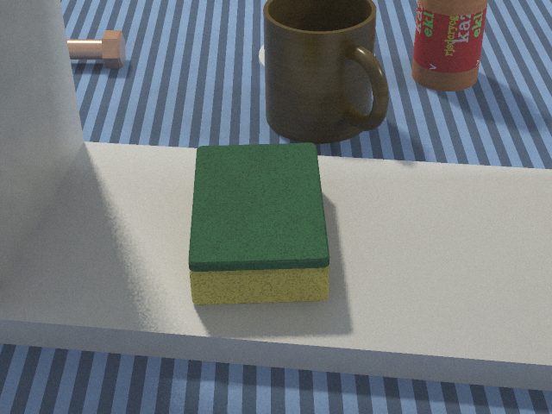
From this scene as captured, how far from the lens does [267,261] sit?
0.43 m

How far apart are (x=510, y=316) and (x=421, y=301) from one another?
43 mm

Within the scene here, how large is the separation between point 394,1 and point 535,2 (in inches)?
4.72

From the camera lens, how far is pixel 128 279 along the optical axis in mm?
466

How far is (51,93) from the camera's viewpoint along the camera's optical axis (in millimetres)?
513

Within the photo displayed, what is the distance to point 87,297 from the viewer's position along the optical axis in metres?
0.46

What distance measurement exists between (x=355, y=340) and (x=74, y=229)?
0.17 meters

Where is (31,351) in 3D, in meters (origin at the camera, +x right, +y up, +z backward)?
(-0.122, -0.072, -0.449)

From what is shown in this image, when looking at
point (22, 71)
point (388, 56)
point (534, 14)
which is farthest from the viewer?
point (534, 14)

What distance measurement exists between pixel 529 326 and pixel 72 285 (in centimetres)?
22.9

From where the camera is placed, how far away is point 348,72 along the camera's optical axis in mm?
571

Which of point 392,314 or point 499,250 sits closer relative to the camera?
point 392,314

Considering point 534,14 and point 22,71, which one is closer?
point 22,71

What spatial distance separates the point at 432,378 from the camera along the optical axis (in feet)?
1.41

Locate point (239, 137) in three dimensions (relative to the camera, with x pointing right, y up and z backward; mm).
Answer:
(-25, 47, -606)

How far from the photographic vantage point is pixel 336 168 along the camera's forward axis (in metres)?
0.54

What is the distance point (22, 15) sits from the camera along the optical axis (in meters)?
0.47

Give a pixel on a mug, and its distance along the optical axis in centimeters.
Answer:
(323,70), 56.5 centimeters
